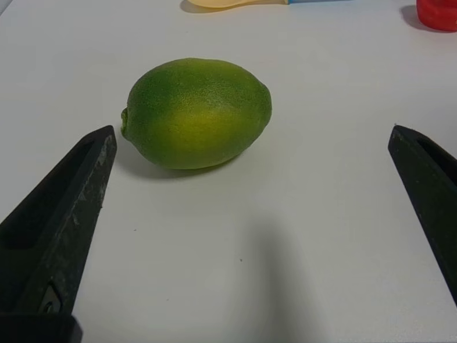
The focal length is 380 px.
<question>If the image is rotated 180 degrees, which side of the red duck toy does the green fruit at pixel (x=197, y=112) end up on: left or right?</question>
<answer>Right.</answer>
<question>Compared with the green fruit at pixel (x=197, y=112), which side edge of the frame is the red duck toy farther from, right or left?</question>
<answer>Left.</answer>
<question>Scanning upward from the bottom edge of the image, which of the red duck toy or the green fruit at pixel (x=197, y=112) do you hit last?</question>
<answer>The red duck toy.</answer>
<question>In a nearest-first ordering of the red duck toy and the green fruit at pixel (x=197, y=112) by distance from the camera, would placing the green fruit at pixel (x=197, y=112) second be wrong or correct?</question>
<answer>Wrong.</answer>
